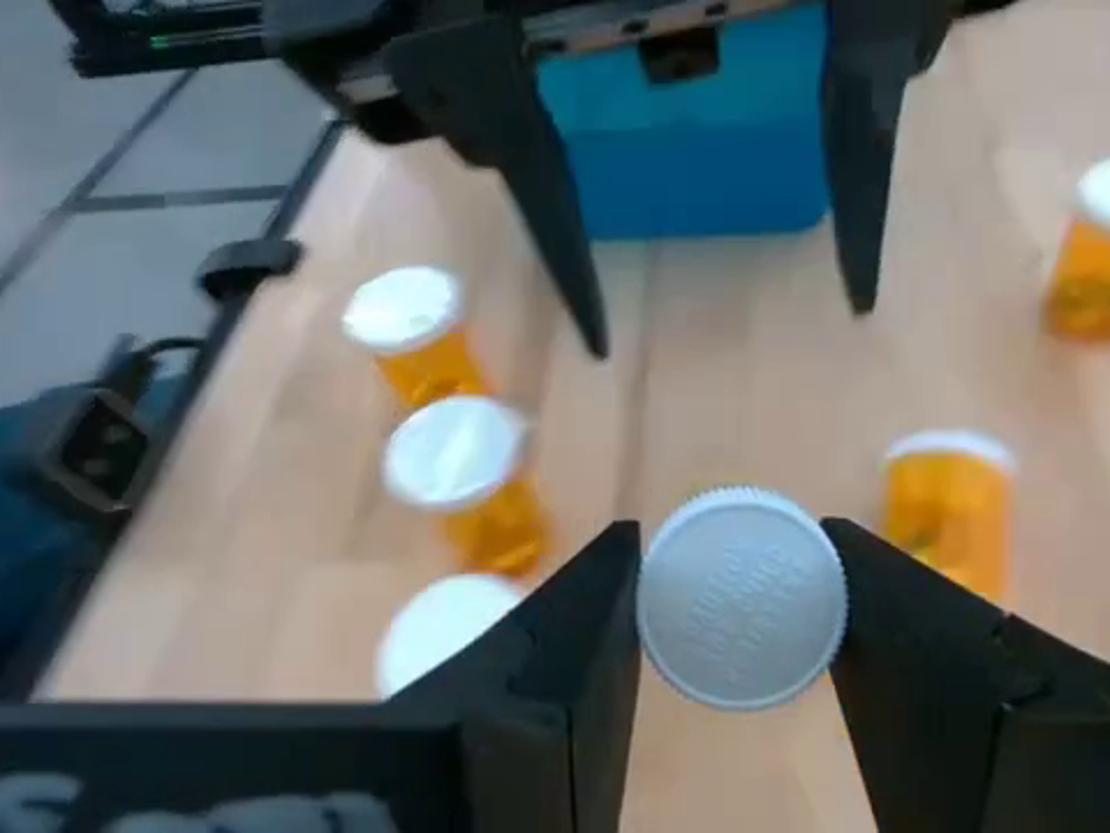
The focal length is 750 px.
[INFO] the white cap at (745, 602) real width (centimetres): 3
[INFO] more distant: the pale round cap at (461, 602) or the white cap at (745, 602): pale round cap
